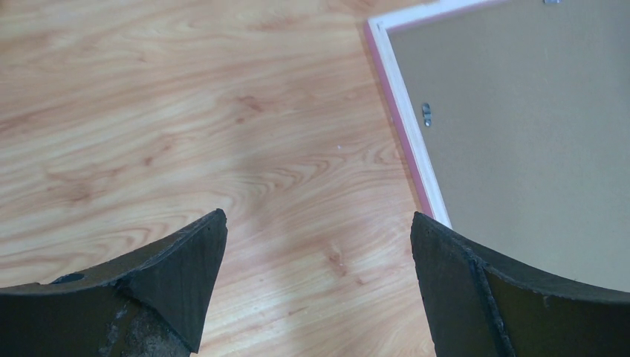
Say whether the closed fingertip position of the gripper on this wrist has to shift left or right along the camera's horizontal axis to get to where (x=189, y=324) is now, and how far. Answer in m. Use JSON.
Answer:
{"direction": "left", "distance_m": 0.043}

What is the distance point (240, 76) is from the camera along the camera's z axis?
1.051 feet

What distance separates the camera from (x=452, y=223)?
0.339 metres

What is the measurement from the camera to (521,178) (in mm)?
350

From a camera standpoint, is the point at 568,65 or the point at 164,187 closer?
the point at 164,187

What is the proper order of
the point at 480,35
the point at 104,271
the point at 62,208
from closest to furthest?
the point at 104,271 < the point at 62,208 < the point at 480,35

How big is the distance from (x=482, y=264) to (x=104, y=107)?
345mm

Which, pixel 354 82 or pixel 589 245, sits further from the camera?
pixel 589 245

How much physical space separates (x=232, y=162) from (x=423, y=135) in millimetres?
199

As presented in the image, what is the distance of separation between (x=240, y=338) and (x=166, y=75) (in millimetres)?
268

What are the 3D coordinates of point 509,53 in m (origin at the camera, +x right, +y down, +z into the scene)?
(0.208, -0.141, 0.351)

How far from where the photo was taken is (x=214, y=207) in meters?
0.315

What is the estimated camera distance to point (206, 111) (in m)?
0.316

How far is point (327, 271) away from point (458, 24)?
0.297 metres

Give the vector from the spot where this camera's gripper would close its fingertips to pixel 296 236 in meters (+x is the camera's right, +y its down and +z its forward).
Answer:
(-0.024, 0.038, 0.174)

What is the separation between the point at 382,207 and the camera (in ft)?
1.096

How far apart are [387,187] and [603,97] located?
0.908 feet

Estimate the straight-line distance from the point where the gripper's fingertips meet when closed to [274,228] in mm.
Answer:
180

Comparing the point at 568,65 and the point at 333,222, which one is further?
the point at 568,65

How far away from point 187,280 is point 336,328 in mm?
257

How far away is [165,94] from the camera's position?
1.022 ft

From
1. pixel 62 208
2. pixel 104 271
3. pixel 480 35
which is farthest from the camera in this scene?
pixel 480 35

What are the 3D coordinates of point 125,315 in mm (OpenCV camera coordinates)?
(-44, 30, 71)

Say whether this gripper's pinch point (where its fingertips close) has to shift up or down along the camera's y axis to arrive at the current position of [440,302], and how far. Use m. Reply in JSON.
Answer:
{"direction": "down", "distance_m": 0.025}

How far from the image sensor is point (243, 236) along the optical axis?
0.317m

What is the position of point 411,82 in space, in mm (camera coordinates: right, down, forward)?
(96, -105, 337)

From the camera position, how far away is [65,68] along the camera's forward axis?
0.301 m
